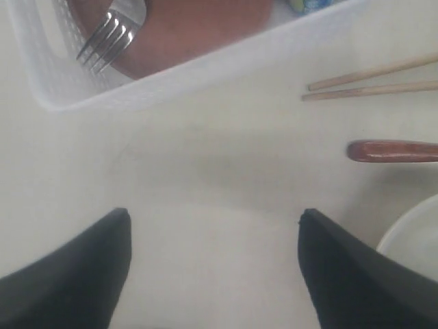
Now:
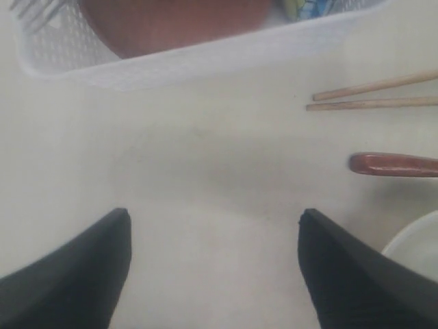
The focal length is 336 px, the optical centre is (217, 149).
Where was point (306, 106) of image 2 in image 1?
[302, 97]
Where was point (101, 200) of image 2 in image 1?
[100, 200]
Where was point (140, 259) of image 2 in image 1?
[142, 257]
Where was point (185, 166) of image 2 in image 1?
[182, 162]
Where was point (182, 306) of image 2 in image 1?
[186, 302]
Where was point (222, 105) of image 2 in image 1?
[217, 99]
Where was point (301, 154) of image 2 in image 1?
[299, 145]
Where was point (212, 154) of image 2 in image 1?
[209, 149]
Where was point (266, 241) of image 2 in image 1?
[267, 234]
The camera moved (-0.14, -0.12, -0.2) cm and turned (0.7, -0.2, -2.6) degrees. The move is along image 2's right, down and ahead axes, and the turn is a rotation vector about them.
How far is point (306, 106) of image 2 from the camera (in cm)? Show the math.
Match in image 1: (302, 97)
Lens distortion: small
Without the rotation = (302, 97) rotated by (-0.7, 0.2, 2.6) degrees = (305, 105)
Shift in x = 305 - 306 = -1 px, too small to triangulate
Depth by eye: about 26.0 cm
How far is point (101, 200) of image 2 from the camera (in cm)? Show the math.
Match in image 1: (100, 200)
Lens distortion: small
Without the rotation = (100, 200) rotated by (-0.7, 0.2, 2.6) degrees = (99, 199)
Shift in x = 99 - 101 = -2 px, too small to triangulate
Depth by eye: about 29.8 cm
